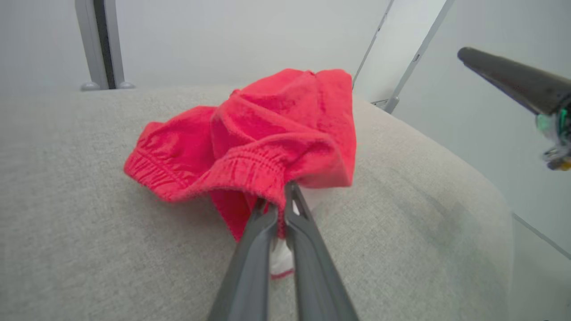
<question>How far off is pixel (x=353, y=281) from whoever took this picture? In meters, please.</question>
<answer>0.165m</answer>
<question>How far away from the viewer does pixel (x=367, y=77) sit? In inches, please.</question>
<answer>46.6in</answer>
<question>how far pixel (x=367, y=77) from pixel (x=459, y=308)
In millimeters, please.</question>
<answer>1216mm</answer>
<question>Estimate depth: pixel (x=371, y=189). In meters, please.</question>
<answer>0.257m</answer>
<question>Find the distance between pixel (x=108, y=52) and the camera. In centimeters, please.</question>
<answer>48.3cm</answer>
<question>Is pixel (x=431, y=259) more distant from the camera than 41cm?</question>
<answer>no</answer>
